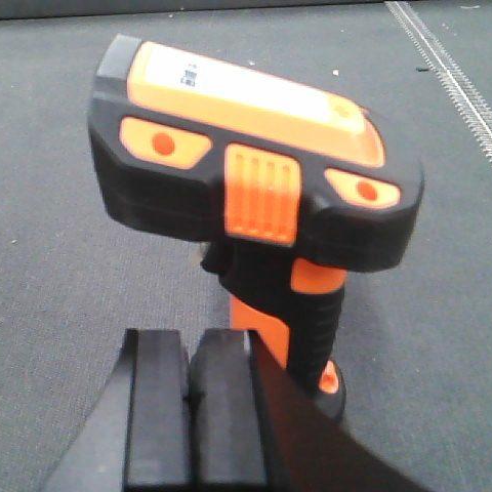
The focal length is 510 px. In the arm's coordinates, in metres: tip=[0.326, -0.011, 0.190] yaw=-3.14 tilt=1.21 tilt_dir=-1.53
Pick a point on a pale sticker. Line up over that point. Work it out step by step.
Pale sticker: at (233, 86)
Where the gripper would land: (193, 357)
Error right in the picture ≈ 0.014 m
Error up in the picture ≈ 0.072 m
Picture right, in the arm's axes = (cos(yaw), sin(yaw)) = (cos(-3.14), sin(-3.14)) = (-1.000, -0.002)
Picture up, in the arm's axes = (-sin(yaw), cos(yaw)) = (0.002, -1.000)
Move = error right × picture right + error up × picture up = 0.014 × (-1.000, -0.002) + 0.072 × (0.002, -1.000) = (-0.014, -0.072) m
Target = tip + move = (0.326, -0.011) + (-0.014, -0.072) = (0.312, -0.083) m
Length of the move = √((-0.014)² + (-0.072)²) = 0.073 m
Lined up already (within 0.02 m)? 0.073 ≥ 0.02, so no
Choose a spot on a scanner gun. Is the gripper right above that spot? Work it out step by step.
Scanner gun: at (259, 155)
Where the gripper would land: (193, 357)
Error right in the picture ≈ 0.019 m
Error up in the picture ≈ 0.048 m
Picture right, in the arm's axes = (cos(yaw), sin(yaw)) = (cos(-3.14), sin(-3.14)) = (-1.000, -0.002)
Picture up, in the arm's axes = (-sin(yaw), cos(yaw)) = (0.002, -1.000)
Move = error right × picture right + error up × picture up = 0.019 × (-1.000, -0.002) + 0.048 × (0.002, -1.000) = (-0.019, -0.048) m
Target = tip + move = (0.326, -0.011) + (-0.019, -0.048) = (0.307, -0.059) m
Length of the move = √((-0.019)² + (-0.048)²) = 0.052 m
Lined up (within 0.02 m)? 0.052 ≥ 0.02, so no
